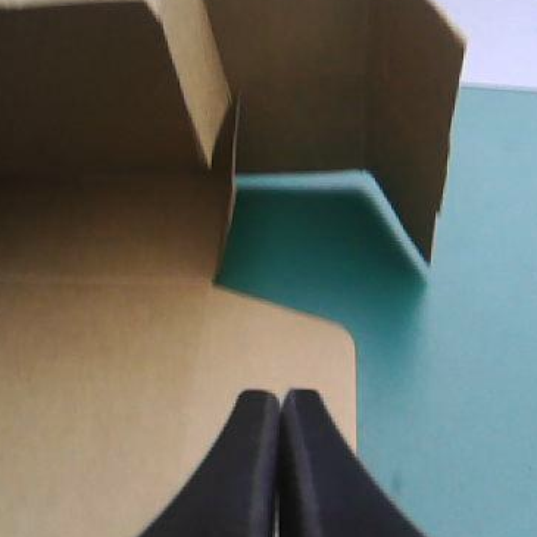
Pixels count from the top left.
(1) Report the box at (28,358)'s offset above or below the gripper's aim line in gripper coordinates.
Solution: Down: 15.1 cm
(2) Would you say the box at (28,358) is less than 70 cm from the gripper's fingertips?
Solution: Yes
